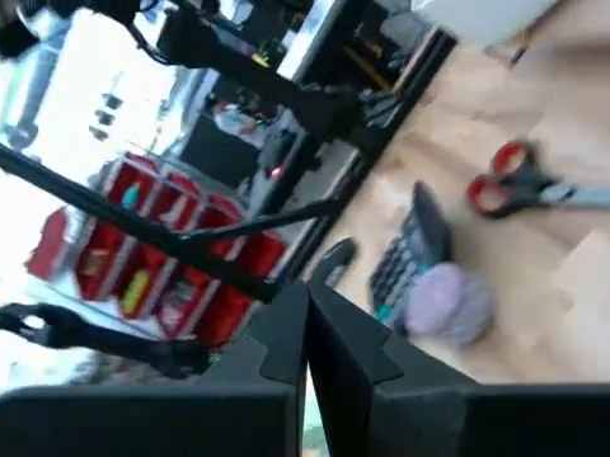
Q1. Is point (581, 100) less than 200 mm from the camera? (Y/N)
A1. N

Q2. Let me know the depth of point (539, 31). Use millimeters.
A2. 441 mm

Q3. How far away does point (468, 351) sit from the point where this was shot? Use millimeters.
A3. 316 mm

